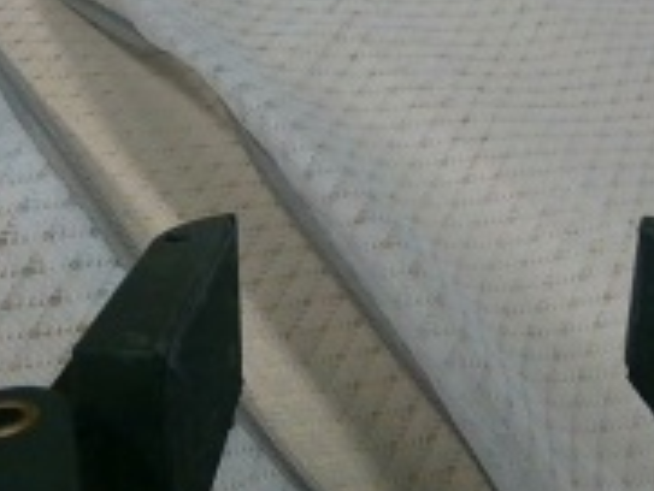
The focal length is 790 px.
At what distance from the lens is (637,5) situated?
0.217 meters

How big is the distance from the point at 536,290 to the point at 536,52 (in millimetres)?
74

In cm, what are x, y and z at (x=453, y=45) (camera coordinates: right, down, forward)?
(3.3, -5.2, 20.1)

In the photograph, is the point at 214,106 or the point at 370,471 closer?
the point at 370,471

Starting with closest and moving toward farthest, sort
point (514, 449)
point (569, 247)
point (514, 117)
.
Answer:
point (514, 449)
point (569, 247)
point (514, 117)

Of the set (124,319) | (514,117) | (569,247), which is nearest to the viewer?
(124,319)

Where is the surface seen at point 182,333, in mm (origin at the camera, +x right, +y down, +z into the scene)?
(-13, 8, 74)

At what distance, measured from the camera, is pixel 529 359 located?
150mm

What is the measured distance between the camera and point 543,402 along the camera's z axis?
0.463ft

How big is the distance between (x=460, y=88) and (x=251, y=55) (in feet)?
0.171

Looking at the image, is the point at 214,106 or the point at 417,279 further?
the point at 214,106

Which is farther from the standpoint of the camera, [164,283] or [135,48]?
[135,48]

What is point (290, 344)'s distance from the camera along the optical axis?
0.153 meters

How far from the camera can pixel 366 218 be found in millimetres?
136

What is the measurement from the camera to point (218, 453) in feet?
0.289

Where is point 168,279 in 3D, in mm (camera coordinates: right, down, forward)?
(-17, 4, 84)

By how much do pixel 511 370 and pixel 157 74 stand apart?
11.1 cm

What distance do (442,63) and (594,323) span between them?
0.254 ft

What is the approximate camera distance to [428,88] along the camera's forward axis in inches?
7.50

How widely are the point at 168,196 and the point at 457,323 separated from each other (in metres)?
0.076

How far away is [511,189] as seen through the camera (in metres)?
0.175

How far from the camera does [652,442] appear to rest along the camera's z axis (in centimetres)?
14.5

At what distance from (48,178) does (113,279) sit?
0.022 m
